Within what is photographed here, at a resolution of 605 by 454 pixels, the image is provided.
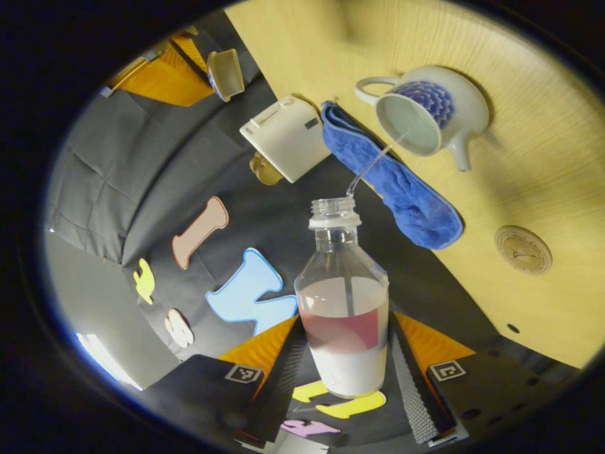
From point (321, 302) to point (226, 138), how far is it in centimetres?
77.1

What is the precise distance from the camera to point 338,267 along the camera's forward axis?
0.10 metres

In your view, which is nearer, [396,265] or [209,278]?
[396,265]

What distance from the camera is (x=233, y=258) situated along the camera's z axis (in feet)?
1.95

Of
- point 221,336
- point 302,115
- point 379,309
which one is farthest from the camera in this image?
point 221,336

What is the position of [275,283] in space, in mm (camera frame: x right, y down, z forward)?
(-78, 175, 535)

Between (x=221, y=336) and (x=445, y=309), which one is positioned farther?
(x=221, y=336)

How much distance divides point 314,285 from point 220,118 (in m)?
0.89

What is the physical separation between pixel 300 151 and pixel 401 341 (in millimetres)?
472

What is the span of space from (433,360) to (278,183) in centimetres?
57.6

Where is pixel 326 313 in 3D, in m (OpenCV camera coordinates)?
(0.011, 0.051, 0.096)

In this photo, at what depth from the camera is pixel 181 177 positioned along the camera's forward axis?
2.374 feet

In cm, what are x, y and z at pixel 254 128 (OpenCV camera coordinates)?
(-11.7, -24.5, 39.1)

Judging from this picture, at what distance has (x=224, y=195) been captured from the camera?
2.079ft

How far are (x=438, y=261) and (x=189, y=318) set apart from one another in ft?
3.00

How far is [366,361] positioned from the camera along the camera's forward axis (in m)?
0.09

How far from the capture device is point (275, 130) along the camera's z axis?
15.48 inches

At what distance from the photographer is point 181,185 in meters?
0.72

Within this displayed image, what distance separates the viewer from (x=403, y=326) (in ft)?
0.32

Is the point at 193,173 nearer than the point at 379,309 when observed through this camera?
No

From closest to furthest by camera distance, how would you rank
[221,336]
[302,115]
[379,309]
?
[379,309] < [302,115] < [221,336]

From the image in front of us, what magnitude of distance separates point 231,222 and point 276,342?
0.56m

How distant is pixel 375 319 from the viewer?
9.5 centimetres
